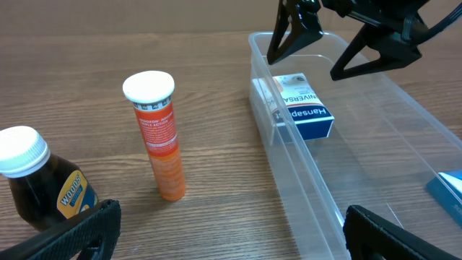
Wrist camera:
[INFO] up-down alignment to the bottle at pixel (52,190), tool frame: Down: 4.0 cm.
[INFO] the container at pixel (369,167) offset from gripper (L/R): Right: 16.9 cm.
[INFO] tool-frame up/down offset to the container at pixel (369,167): Down: 9.3 cm.
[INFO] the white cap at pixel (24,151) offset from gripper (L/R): Left: 12.9 cm.
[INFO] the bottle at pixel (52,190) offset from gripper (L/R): Left: 12.9 cm.
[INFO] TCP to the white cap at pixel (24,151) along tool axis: 5.3 cm.
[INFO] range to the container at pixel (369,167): 28.5 cm.
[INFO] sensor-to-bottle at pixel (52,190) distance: 16.7 cm.
